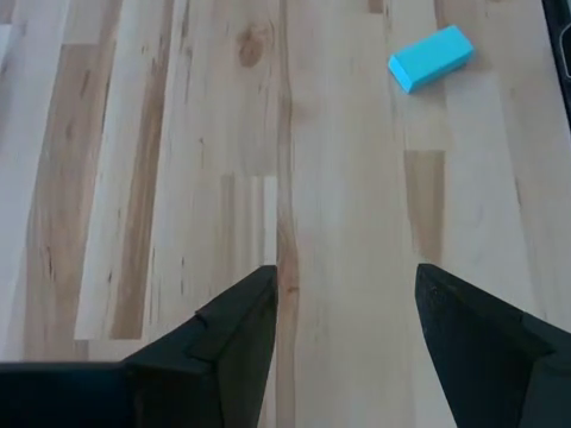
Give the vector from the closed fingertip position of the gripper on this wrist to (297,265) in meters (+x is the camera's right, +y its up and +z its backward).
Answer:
(-0.010, -0.016, -0.159)

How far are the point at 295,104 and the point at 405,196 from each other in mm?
111

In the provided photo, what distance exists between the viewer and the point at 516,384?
5.9 cm

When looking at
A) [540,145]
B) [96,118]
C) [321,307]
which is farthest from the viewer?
[96,118]

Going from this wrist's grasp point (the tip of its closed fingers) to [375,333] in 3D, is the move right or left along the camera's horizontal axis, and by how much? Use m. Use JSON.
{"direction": "right", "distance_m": 0.041}

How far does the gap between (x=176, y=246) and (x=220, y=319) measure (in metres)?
0.213

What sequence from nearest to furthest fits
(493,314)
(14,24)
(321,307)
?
(493,314), (321,307), (14,24)

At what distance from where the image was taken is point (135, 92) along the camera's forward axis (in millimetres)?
313

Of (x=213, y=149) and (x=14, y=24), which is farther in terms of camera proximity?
(x=14, y=24)

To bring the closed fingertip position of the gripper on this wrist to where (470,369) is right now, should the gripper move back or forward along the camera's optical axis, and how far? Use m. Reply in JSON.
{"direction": "back", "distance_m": 0.035}

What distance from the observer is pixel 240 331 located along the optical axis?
0.229 feet

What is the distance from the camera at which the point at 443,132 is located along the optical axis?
28.9cm

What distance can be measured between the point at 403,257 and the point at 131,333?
0.191m

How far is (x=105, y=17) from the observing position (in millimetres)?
335

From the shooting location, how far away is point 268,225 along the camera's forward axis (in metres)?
0.277

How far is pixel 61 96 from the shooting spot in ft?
1.035

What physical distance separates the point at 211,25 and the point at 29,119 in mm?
160

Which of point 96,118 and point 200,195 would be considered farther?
point 96,118

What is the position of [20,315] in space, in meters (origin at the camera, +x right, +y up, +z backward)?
(-0.176, -0.068, -0.270)

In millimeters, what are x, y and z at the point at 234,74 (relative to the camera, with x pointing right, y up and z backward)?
(-40, 112, -313)

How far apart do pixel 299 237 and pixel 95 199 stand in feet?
0.493

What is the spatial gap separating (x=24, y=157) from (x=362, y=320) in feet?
0.902

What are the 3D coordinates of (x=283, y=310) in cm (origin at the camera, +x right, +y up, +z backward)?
(-0.1, -6.5, -26.0)

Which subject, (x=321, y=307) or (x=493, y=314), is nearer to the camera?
(x=493, y=314)

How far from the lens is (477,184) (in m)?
0.275

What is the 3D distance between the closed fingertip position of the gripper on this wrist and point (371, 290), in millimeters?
160

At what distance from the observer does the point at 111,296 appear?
0.270m
